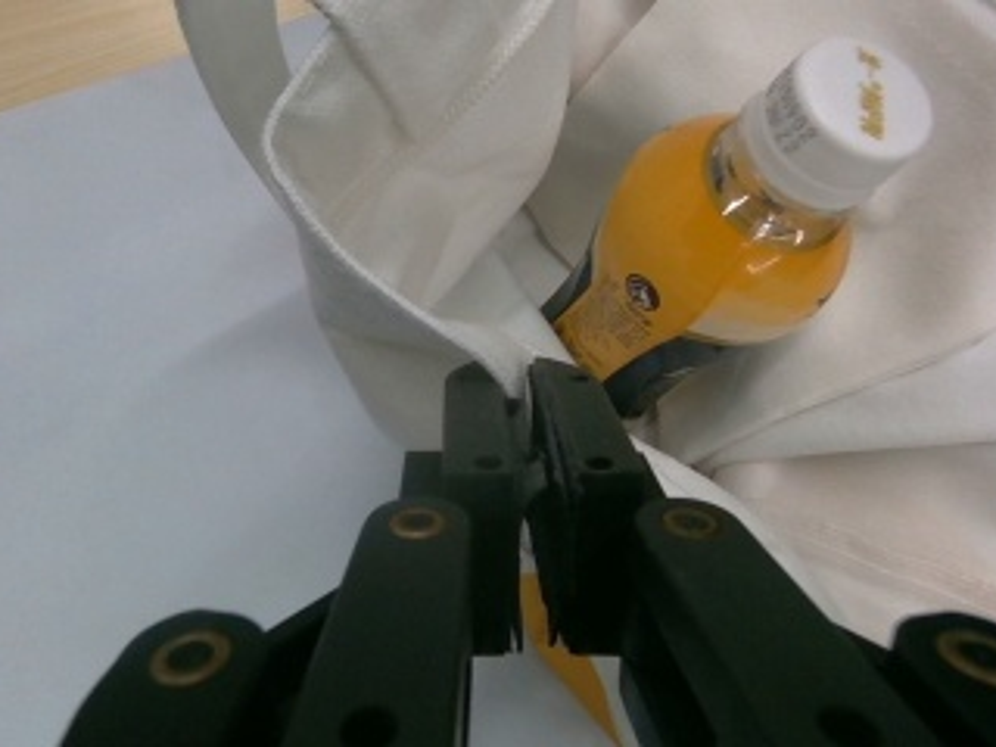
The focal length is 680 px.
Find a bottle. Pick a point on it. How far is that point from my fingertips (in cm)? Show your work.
Where the fingertips would meet: pixel (512, 412), depth ≈ 11.2 cm
Bottle: pixel (711, 272), depth ≈ 15.3 cm
Ahead = object depth - fingertip depth = 15.3 - 11.2 = 4.1 cm
Right of the fingertips ≈ 4.9 cm
Down from the fingertips ≈ -2.9 cm
Total distance = √(ahead² + right² + down²) = √(4.1² + 4.9² + (-2.9)²) = 7.0 cm
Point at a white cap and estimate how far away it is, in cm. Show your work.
Location: (838, 119)
Edges: (770, 185), (902, 62)
Size in pixels = √((902 - 770)² + (185 - 62)²) = 180 px
True size ≈ 3.4 cm
Depth = focal length · true size / size in pixels = 680 · 3.4 / 180 = 12.8 cm
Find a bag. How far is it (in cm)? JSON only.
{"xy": [894, 437], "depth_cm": 20.9}
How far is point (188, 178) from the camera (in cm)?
28.0
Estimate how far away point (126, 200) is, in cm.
27.2
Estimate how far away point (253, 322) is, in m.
0.266
